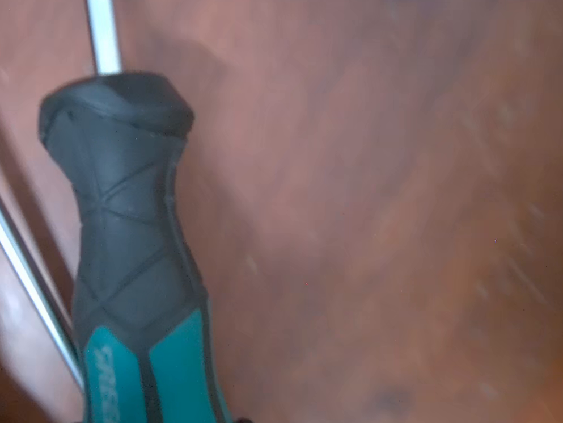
distance camera to point (32,329): 3.2 in
larger camera distance point (92,416) or point (292,324): point (292,324)
measured depth of point (304,80): 3.6 in
dist point (341,204) to point (92,416): 2.8 in
measured depth of point (55,371): 3.3 in
point (341,204) or point (559,293) in front: point (341,204)
